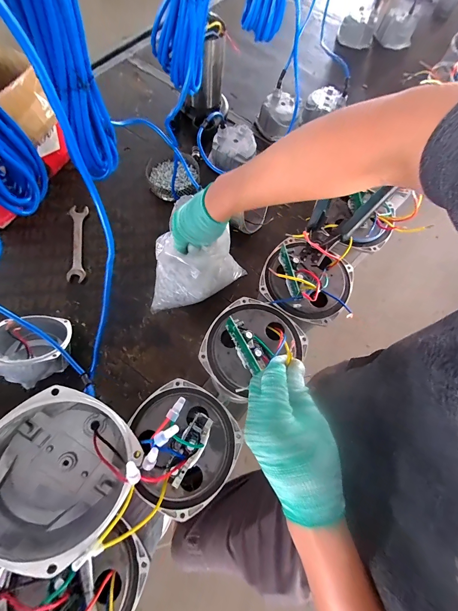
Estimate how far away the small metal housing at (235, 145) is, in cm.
73.9
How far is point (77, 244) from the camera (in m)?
0.653
